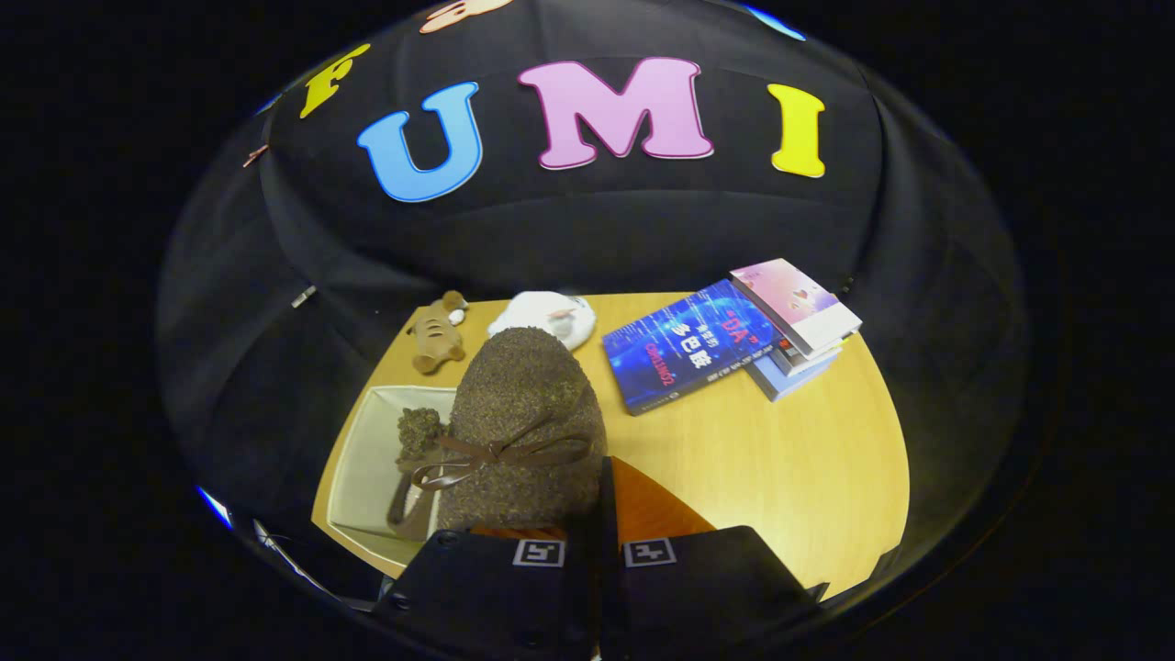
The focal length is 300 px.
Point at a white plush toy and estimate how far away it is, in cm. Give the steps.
Position in the image: (546, 317)
Opposite edges: (503, 310), (594, 327)
Span in the image = √((594 - 503)² + (327 - 310)²) = 93 px
Real span ≈ 17.3 cm
Depth = focal length × real span / span in the image = 300 × 17.3 / 93 = 55.8 cm
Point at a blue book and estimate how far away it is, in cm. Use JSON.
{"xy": [688, 347], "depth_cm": 46.4}
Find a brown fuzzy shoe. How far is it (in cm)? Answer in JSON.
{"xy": [523, 422], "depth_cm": 12.1}
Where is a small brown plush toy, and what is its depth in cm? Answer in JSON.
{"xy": [438, 335], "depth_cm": 62.6}
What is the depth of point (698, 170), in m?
0.52
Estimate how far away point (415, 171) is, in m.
0.52
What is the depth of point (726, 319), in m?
0.47
